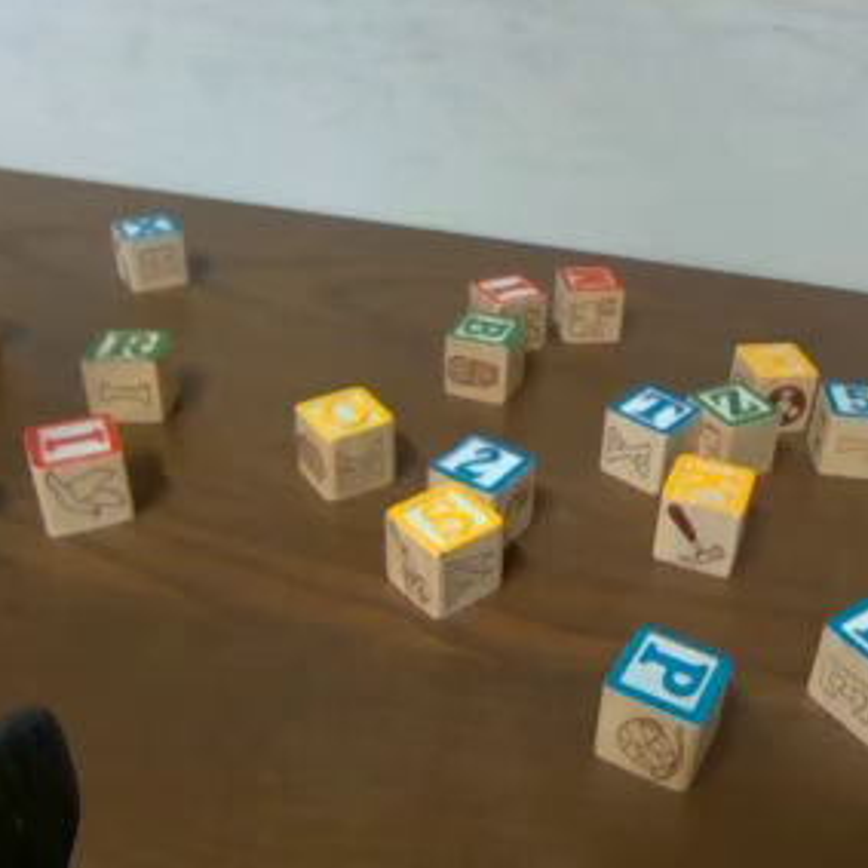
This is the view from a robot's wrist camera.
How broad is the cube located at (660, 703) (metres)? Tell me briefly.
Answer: In reality, the cube located at (660, 703) is 0.033 m wide.
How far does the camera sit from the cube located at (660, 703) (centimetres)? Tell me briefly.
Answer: The estimated depth of the cube located at (660, 703) from the camera is 27.9 cm.
